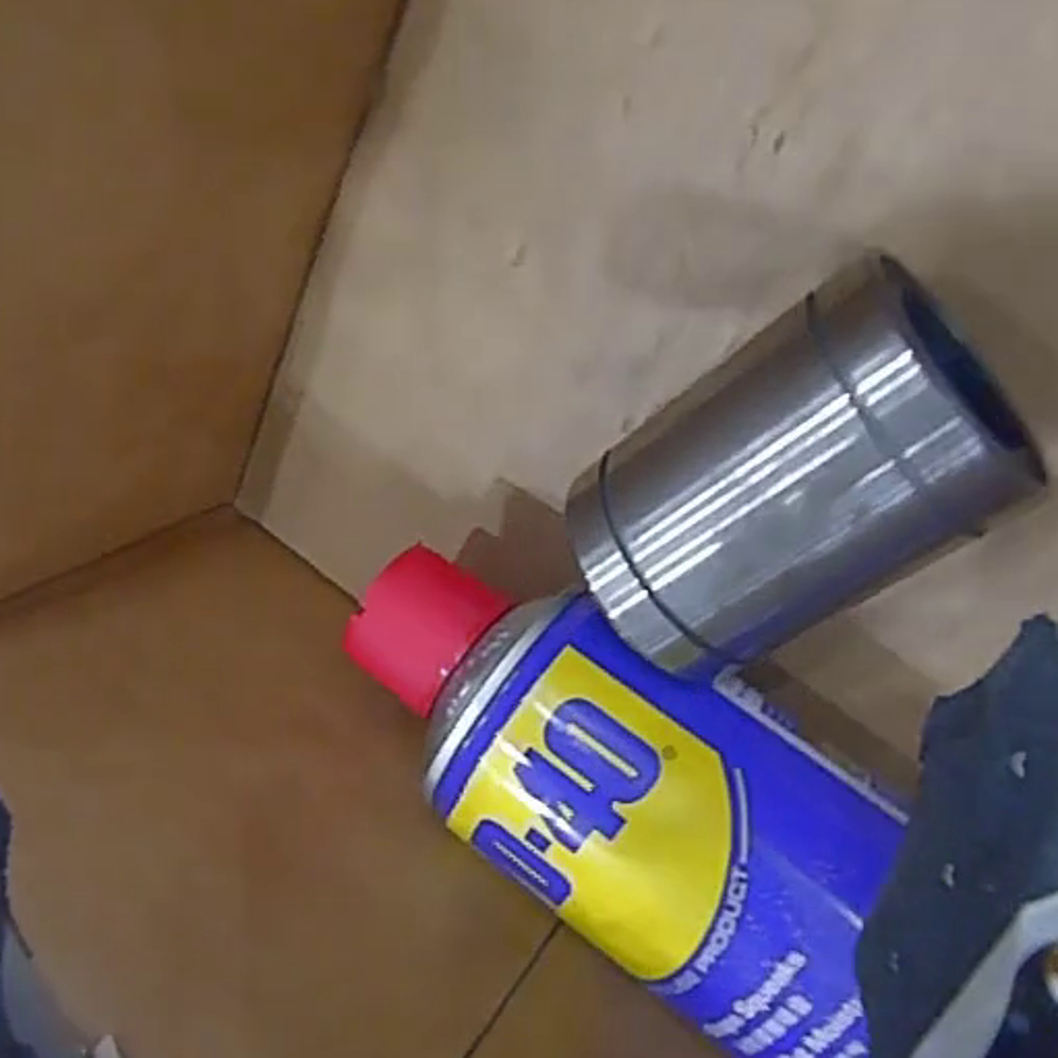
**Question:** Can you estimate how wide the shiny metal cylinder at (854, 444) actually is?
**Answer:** I'd estimate 0.047 m.

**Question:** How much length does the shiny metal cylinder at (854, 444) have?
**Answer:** around 0.081 m

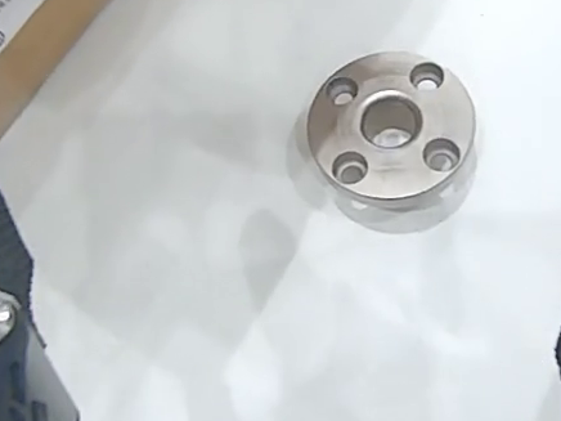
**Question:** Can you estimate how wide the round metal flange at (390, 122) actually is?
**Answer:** I'd estimate 0.057 m.

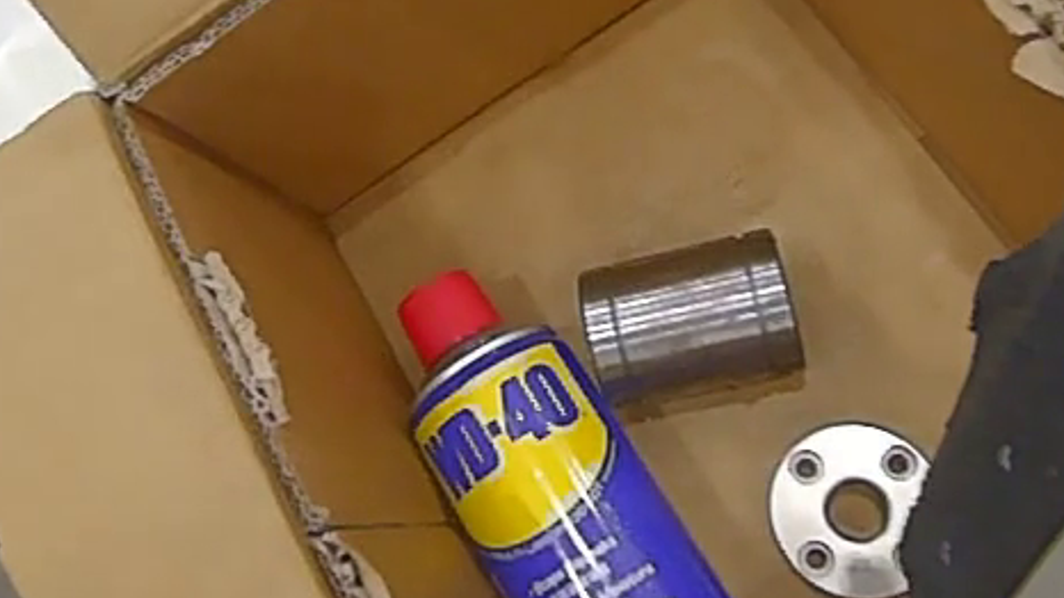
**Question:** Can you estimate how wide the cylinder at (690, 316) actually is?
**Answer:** I'd estimate 0.047 m.

